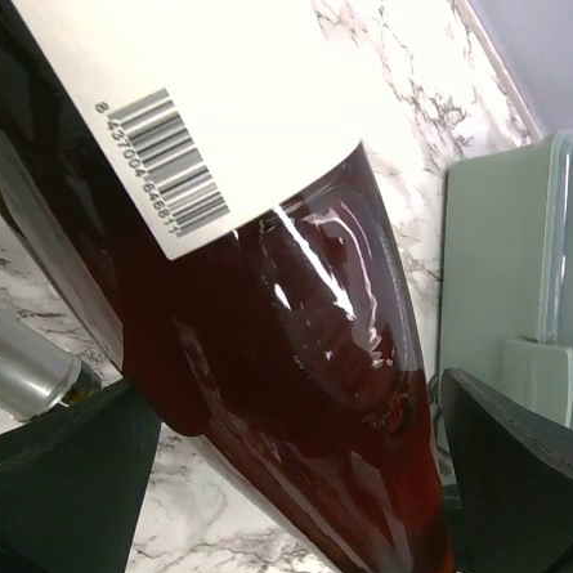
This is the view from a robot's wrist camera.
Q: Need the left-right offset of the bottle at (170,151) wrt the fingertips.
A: Looks like 1.6 centimeters left.
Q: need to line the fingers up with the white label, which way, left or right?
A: From what I can see, left.
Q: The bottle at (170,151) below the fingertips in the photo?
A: No.
